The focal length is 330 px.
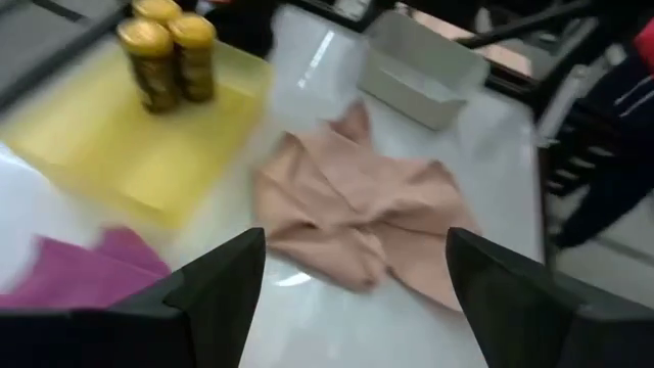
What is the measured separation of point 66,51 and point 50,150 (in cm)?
17.1

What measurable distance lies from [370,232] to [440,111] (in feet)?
0.83

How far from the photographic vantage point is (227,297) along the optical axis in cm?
7.4

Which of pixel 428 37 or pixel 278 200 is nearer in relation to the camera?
pixel 278 200

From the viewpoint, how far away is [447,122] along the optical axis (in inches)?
21.70

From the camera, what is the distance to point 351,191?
42.3 cm

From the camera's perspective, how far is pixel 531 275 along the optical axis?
0.235ft

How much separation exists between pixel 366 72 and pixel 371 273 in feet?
1.10

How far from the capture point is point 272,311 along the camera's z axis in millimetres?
359

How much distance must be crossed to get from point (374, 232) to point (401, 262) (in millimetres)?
52

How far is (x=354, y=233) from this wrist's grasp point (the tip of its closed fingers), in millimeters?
294

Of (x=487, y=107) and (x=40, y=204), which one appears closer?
(x=40, y=204)

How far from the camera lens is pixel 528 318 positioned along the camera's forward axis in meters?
0.07

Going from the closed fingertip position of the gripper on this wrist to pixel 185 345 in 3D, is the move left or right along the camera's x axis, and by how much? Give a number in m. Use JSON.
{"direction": "left", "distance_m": 0.035}

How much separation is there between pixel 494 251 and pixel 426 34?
22.79 inches

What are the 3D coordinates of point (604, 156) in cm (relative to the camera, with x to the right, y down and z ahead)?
(59.6, -6.6, 71.0)

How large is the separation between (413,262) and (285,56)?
401 millimetres

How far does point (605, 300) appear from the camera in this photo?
2.43 inches

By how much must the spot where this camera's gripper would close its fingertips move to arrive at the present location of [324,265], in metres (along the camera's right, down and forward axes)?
(-0.016, 0.070, 0.267)

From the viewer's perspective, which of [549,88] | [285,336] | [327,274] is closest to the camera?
[285,336]

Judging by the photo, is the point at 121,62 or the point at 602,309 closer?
the point at 602,309

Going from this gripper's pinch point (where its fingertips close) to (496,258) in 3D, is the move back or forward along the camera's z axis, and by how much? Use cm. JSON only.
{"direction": "back", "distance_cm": 2.8}

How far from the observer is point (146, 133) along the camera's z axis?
429 mm

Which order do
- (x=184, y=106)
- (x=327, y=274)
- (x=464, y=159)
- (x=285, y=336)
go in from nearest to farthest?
(x=285, y=336)
(x=327, y=274)
(x=184, y=106)
(x=464, y=159)

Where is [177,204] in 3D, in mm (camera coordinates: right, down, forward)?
(-180, 21, 391)

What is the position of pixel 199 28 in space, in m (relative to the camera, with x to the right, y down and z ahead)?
(-0.155, -0.190, 0.393)

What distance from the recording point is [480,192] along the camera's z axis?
20.47 inches
